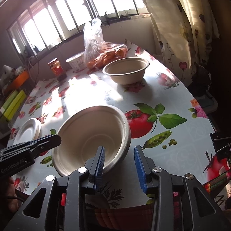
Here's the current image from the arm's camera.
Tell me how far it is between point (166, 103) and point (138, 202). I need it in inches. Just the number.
7.5
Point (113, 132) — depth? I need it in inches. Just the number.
6.9
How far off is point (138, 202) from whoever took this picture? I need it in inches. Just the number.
4.3
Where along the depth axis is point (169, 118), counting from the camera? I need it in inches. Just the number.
7.4
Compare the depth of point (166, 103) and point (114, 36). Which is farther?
point (114, 36)
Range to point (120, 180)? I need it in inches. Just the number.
5.6
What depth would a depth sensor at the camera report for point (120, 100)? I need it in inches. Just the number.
10.5
